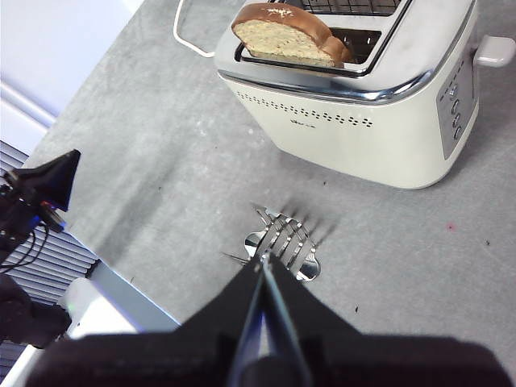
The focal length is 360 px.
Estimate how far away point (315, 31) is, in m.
0.303
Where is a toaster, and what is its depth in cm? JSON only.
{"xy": [388, 117], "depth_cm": 30.0}
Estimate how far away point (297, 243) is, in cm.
45.9
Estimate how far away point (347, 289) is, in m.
0.408
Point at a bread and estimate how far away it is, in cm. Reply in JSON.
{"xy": [278, 31], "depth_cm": 31.8}
